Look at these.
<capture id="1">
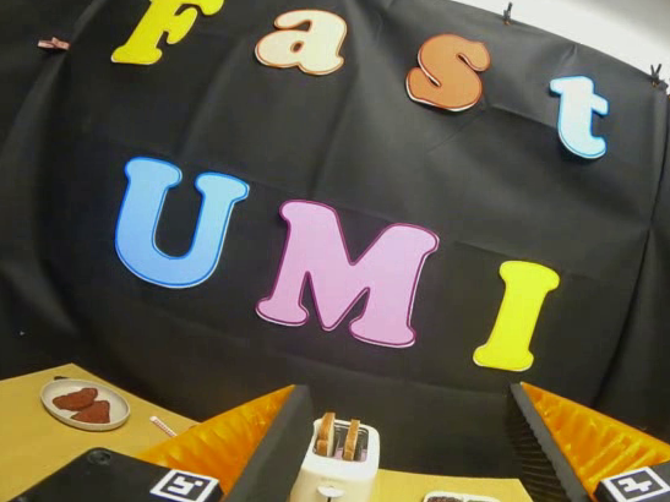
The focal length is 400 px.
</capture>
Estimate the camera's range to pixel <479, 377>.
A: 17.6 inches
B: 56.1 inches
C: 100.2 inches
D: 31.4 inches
D
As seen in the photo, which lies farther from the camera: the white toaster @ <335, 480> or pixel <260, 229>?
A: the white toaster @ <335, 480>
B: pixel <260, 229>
B
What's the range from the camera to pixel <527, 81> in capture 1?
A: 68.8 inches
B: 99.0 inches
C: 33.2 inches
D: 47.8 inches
C
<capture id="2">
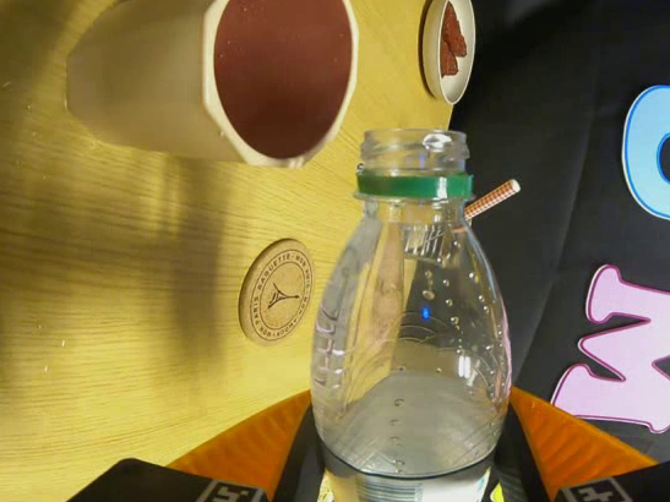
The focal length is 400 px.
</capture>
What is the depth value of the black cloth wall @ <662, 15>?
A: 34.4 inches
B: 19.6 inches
B
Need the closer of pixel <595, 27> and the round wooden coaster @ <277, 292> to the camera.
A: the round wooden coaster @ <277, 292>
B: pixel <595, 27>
A
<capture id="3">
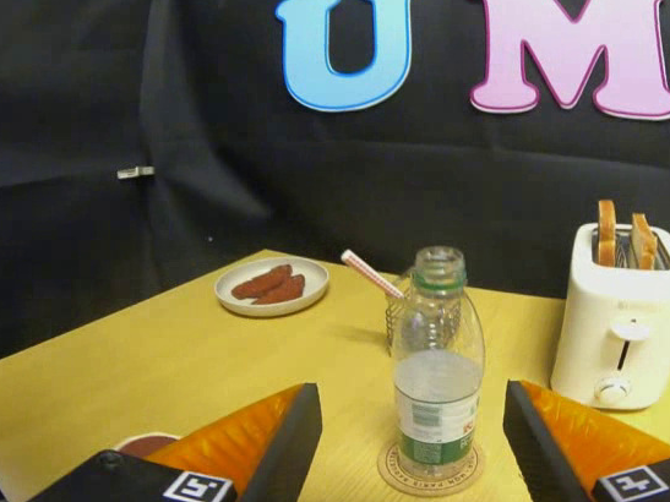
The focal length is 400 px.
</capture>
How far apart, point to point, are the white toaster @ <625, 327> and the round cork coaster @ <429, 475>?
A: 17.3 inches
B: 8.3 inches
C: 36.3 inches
B
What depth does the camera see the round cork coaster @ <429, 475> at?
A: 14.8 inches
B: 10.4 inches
B
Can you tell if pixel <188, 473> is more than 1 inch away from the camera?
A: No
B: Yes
B
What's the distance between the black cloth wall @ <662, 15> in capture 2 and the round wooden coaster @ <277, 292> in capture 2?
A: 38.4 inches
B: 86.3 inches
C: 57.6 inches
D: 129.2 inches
A
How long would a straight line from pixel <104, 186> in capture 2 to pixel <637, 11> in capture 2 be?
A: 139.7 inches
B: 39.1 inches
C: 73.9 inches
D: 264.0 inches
B
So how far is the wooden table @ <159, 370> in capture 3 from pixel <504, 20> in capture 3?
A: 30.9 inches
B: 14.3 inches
A
